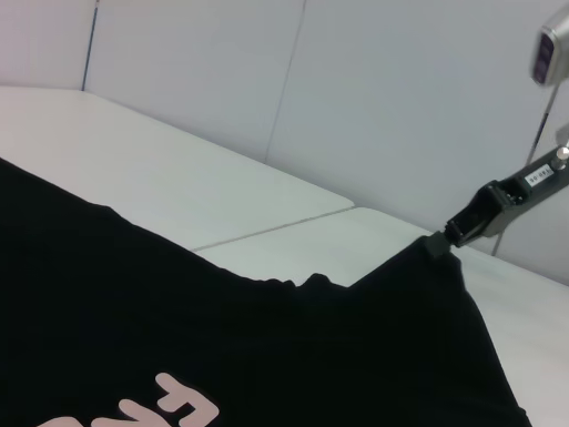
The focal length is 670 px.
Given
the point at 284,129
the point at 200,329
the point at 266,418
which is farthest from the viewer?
the point at 284,129

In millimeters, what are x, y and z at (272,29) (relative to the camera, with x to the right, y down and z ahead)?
(-17, -261, 955)

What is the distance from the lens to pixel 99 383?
1.213 feet

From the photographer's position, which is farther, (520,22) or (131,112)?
(131,112)

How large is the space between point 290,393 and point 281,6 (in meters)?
0.67

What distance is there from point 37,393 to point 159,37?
787mm

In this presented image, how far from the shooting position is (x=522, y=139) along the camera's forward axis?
814mm

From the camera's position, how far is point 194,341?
1.436 feet

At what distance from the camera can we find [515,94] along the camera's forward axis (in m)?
0.81

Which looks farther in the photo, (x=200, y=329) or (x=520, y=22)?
(x=520, y=22)

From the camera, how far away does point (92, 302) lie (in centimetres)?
45.5

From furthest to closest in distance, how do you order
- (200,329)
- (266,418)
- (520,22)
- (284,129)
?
1. (284,129)
2. (520,22)
3. (200,329)
4. (266,418)

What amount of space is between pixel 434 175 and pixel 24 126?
20.33 inches

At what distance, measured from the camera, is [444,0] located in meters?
0.84

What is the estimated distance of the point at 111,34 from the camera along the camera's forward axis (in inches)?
42.62

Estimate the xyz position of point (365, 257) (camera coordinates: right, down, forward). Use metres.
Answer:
(0.085, 0.047, 0.713)

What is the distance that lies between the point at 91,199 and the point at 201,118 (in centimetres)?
39.5

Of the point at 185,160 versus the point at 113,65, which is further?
the point at 113,65

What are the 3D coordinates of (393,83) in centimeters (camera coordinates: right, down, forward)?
(14.2, -17.0, 88.2)

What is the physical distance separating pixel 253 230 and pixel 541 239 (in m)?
0.36

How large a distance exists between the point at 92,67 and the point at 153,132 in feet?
0.70

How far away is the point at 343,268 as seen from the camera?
668 millimetres

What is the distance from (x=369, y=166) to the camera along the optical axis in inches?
36.05
